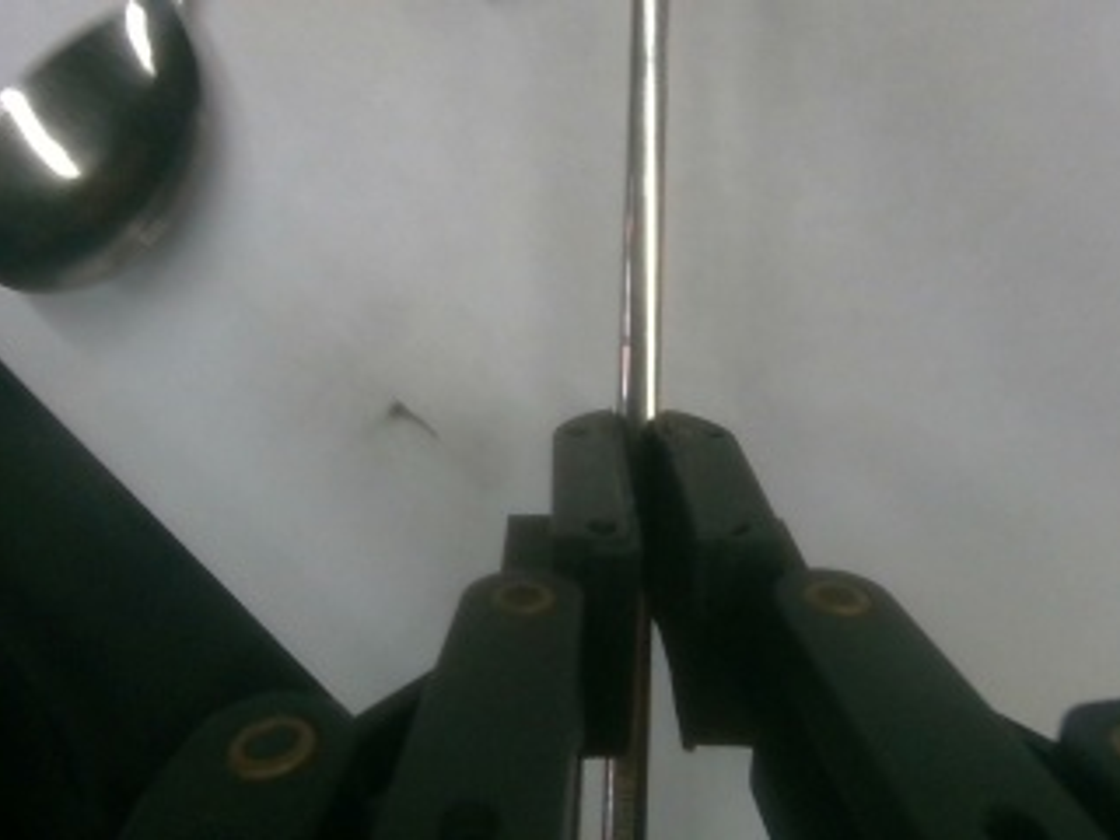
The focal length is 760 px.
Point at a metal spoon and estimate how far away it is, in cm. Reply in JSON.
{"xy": [82, 148], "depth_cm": 11.7}
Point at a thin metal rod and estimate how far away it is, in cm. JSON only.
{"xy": [649, 120], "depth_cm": 11.4}
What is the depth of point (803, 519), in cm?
13.2
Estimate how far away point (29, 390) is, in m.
0.13
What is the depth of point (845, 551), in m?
0.13
